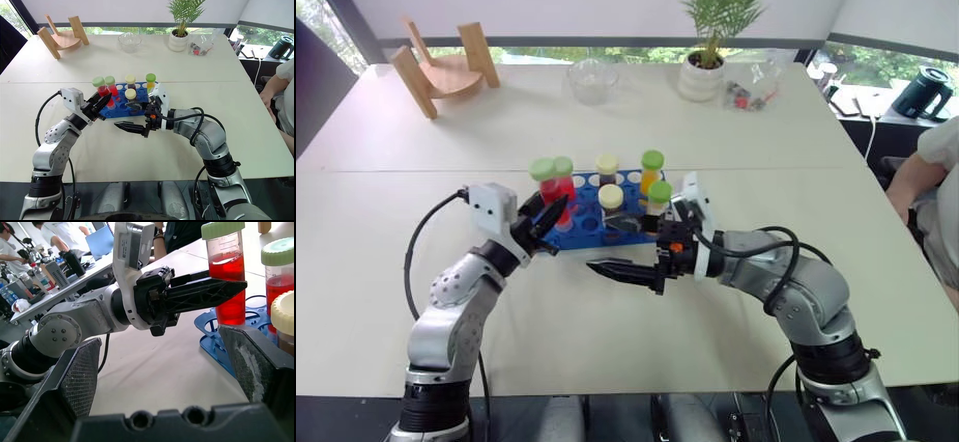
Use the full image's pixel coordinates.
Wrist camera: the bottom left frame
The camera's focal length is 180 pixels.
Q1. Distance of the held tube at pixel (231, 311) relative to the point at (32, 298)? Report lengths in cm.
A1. Roughly 152.4 cm.

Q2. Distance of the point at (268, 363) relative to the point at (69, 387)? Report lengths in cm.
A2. Roughly 7.2 cm.

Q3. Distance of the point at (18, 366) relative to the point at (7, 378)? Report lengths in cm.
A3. Roughly 2.4 cm.

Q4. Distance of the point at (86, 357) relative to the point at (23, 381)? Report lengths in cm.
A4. Roughly 21.8 cm.

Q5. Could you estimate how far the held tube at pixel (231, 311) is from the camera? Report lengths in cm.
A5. Roughly 17.3 cm.

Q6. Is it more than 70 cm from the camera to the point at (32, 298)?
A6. Yes.

